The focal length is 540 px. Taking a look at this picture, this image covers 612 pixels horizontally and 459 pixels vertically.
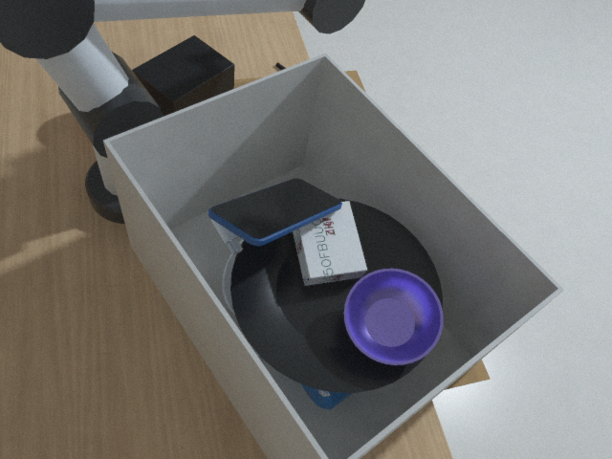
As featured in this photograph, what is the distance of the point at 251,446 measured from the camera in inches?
25.01

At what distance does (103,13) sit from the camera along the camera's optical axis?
1.707 feet

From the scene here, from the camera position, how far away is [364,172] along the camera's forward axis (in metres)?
0.738

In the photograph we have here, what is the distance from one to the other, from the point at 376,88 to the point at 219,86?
1.337m

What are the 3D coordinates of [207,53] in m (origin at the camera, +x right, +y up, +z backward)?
(-0.162, 0.288, -0.885)

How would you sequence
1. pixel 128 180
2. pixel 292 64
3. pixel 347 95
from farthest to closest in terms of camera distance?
pixel 292 64, pixel 347 95, pixel 128 180

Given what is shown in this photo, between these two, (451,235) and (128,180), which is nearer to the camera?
(128,180)

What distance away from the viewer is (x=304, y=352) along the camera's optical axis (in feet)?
1.895

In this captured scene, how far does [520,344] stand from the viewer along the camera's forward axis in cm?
159.9

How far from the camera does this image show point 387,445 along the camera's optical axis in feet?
2.154

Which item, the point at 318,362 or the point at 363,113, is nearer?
the point at 318,362

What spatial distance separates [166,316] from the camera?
0.707 meters

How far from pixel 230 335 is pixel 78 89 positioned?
1.016ft

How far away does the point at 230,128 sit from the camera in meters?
0.684

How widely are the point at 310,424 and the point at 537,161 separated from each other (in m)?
1.687

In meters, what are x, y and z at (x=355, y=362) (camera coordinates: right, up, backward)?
(0.053, -0.142, -0.578)

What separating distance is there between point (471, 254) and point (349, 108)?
9.47 inches
